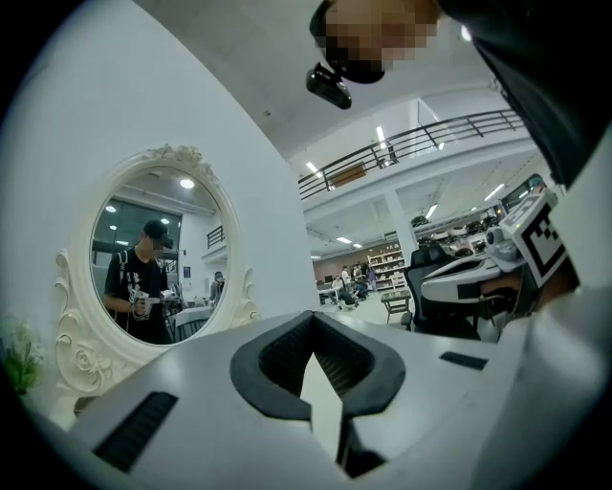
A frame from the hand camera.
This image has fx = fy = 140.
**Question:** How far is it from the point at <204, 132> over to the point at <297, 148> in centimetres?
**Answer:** 457

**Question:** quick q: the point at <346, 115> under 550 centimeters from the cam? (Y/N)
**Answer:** Y

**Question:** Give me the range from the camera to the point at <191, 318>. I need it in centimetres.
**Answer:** 34

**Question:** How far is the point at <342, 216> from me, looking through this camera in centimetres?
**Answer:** 347

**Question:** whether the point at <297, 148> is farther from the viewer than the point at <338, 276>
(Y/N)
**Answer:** N

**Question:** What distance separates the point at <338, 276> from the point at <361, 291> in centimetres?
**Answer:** 109

